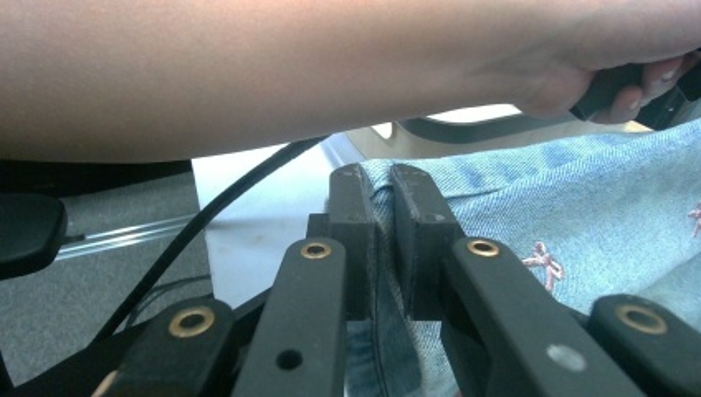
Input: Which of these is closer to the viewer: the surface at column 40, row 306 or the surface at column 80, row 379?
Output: the surface at column 80, row 379
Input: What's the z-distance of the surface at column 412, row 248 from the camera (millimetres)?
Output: 84mm
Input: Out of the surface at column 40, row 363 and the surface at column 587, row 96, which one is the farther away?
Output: the surface at column 40, row 363
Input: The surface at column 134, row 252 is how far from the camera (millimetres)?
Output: 1092mm
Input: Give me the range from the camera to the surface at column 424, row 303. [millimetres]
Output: 87mm
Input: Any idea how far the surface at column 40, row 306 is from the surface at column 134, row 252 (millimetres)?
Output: 250mm
